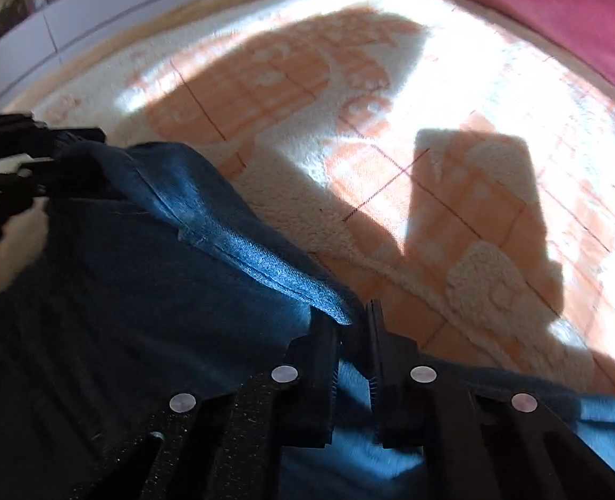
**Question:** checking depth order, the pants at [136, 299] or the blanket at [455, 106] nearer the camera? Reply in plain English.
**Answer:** Closer: the pants

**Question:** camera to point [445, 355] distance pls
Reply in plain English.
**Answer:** 144mm, roughly.

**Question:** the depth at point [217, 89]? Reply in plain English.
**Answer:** The camera is 270mm from point [217, 89].

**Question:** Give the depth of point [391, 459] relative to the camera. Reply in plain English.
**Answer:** Estimated at 106mm.

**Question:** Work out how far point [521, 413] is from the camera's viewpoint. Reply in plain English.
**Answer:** Estimated at 54mm.

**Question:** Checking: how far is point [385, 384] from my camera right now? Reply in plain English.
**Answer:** Point [385, 384] sits about 73mm away.

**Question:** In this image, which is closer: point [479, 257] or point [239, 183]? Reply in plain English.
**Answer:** Point [479, 257], it seems.

